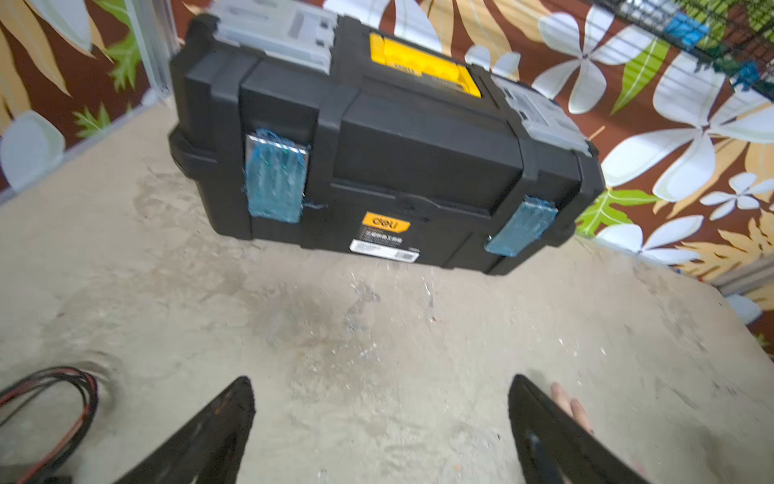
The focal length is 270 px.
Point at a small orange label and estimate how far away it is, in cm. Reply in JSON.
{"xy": [375, 220], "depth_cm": 28.4}
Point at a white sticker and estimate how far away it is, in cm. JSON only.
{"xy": [364, 247], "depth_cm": 32.3}
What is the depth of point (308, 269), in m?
0.312
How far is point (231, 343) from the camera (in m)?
0.245
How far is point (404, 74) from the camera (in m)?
0.252
